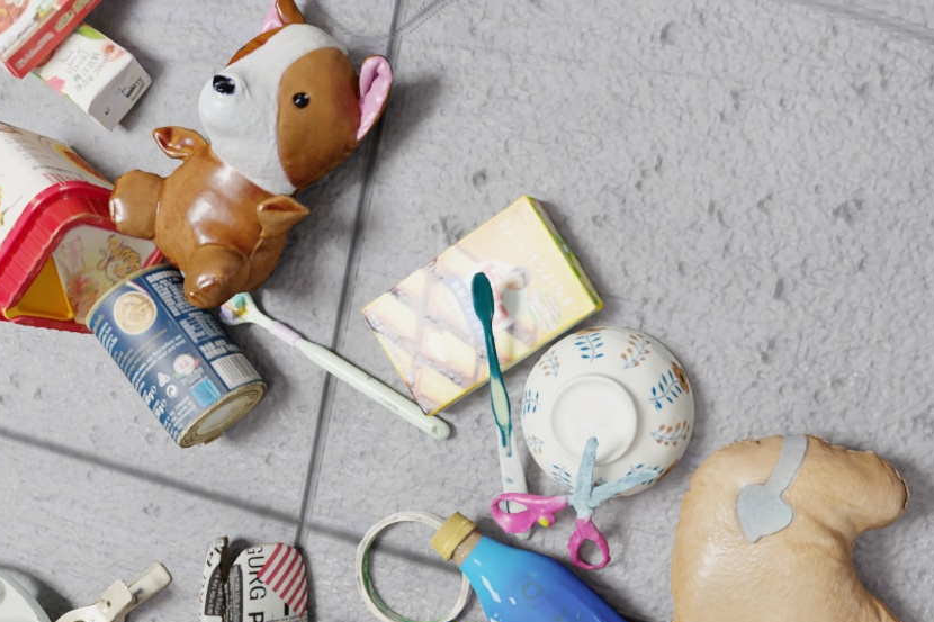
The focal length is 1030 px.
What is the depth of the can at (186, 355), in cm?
72.6
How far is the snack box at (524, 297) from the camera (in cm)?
68.5
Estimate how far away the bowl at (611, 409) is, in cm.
65.5
